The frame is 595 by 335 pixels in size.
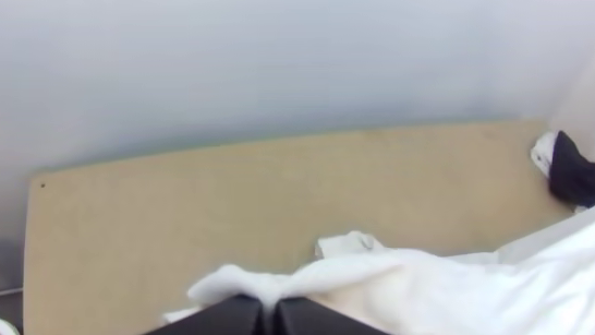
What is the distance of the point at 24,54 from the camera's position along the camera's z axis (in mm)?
376

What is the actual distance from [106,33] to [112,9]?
0.114ft

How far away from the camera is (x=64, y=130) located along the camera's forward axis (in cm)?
48.4

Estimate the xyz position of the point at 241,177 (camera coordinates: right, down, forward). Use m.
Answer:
(-0.084, 0.014, 0.561)

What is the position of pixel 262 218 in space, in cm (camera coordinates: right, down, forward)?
(-4.9, 7.1, 51.9)

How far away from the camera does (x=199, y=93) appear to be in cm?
54.5

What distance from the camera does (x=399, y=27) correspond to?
59.0 centimetres

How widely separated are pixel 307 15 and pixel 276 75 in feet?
0.36

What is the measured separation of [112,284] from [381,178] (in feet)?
1.45

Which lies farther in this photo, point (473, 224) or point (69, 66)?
point (473, 224)

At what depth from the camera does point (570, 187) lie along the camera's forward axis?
2.210 feet

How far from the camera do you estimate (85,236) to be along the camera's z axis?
444 millimetres

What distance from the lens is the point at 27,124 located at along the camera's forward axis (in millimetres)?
447

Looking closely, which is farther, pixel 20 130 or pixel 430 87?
pixel 430 87

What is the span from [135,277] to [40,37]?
13.11 inches

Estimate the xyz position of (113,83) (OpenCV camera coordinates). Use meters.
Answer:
(-0.252, -0.122, 0.471)

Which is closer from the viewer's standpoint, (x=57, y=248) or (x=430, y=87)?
(x=57, y=248)

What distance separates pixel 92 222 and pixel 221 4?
0.34 metres

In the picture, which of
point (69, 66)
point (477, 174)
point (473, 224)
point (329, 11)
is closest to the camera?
point (69, 66)

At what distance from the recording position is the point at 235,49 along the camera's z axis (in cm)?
51.3

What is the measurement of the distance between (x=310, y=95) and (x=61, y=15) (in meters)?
0.41

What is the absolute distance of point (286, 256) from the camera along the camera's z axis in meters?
0.49

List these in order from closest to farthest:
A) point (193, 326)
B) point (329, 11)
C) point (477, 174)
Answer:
point (193, 326) < point (329, 11) < point (477, 174)
